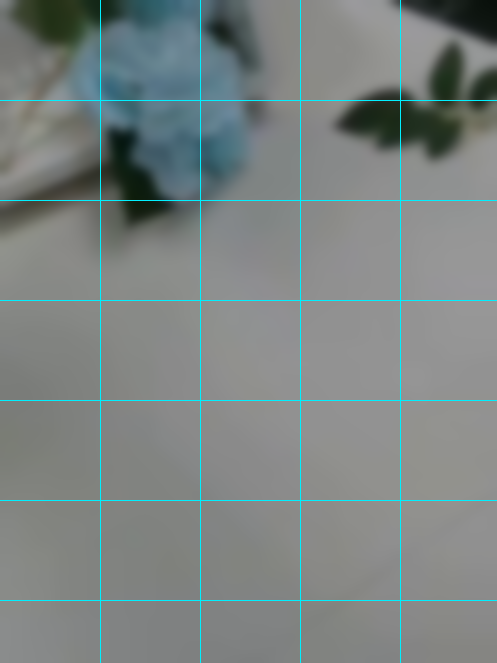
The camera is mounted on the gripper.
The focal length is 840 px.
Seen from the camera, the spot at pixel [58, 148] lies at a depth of 856 millimetres.
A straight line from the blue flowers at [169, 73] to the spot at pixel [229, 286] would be 187 millimetres long.
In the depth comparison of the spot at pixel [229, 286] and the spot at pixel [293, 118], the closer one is the spot at pixel [229, 286].
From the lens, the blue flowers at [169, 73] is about 667 millimetres away.
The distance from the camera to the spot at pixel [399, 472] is 469 millimetres.
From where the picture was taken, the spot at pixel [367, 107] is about 708 millimetres away.
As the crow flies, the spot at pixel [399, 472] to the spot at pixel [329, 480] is 40 millimetres.
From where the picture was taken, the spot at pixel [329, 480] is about 481 millimetres away.
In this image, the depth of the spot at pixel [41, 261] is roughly 731 millimetres.
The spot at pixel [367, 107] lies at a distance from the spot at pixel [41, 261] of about 312 millimetres.
